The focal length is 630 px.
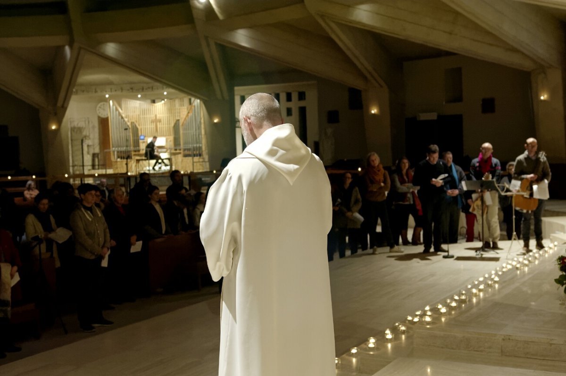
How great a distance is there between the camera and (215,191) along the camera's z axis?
8.55ft

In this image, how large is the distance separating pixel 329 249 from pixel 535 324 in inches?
180

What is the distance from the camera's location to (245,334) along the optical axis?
8.50ft

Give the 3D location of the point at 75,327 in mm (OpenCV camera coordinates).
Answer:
(-2093, 1409, 6352)

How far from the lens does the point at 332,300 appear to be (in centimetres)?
654

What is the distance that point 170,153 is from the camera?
1970cm

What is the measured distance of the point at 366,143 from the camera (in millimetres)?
17312

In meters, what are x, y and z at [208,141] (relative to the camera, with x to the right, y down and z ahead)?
(-2.18, -1.37, 18.55)

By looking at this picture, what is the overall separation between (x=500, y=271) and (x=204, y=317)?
342 cm

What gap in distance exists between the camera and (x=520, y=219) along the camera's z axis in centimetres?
1012

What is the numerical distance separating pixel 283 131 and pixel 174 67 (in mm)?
15065

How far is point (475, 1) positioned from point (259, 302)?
29.8 feet

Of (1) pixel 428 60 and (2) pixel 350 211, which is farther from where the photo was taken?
(1) pixel 428 60

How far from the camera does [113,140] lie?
20.8 meters

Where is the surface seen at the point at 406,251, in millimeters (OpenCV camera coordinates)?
(1849, 951, 9453)

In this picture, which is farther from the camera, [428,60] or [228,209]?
[428,60]

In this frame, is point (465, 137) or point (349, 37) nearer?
point (349, 37)

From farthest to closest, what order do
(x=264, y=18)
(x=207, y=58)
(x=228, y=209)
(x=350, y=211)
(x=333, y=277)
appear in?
(x=207, y=58)
(x=264, y=18)
(x=350, y=211)
(x=333, y=277)
(x=228, y=209)

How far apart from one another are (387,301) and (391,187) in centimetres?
397

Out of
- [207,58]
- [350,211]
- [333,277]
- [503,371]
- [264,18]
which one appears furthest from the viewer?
[207,58]

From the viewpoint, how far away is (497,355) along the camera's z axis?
180 inches

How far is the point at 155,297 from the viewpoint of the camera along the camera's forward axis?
7.67 m

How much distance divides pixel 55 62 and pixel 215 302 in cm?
1248
